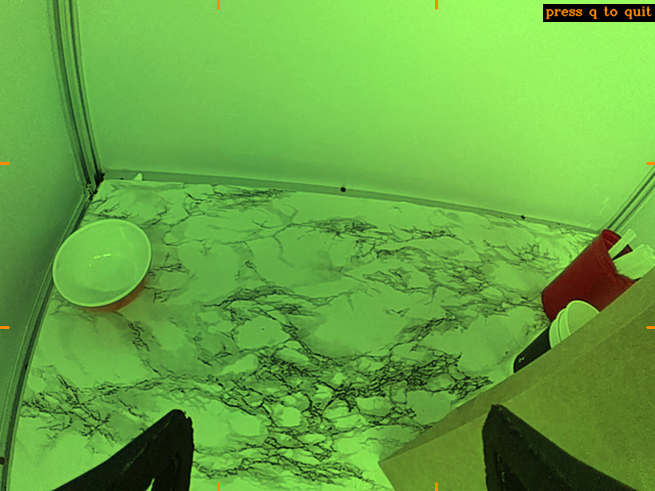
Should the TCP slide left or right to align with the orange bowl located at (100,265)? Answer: Left
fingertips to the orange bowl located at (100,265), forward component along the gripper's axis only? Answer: ~24.1cm
